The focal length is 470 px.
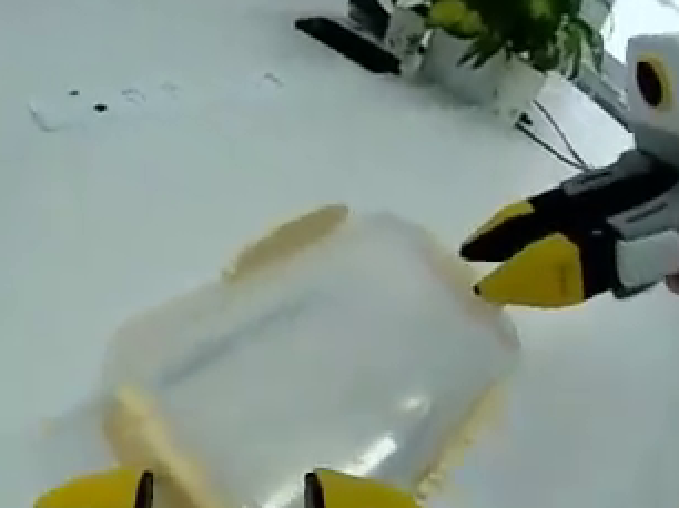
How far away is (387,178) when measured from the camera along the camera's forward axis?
1.386ft

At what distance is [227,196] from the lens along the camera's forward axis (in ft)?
1.040

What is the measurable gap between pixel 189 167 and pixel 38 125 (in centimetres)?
12.5

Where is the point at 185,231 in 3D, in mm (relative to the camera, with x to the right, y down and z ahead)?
(-94, -14, 277)

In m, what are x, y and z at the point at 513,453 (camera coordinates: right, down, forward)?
(0.114, 0.120, 0.260)

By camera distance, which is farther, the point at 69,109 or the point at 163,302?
the point at 69,109

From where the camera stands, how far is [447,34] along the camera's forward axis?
65.7 cm

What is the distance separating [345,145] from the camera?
0.435m

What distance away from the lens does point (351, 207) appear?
36.7 centimetres

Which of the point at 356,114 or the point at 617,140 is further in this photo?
the point at 617,140

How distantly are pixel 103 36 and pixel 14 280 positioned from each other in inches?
14.10

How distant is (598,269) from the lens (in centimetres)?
18.5

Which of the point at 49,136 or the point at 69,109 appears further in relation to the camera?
the point at 69,109

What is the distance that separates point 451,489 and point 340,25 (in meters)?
0.757

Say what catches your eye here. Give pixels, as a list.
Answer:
- clear plastic food container [309, 362]

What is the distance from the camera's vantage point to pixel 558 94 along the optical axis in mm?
1226

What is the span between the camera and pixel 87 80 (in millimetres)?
358

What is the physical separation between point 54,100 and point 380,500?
0.378 m
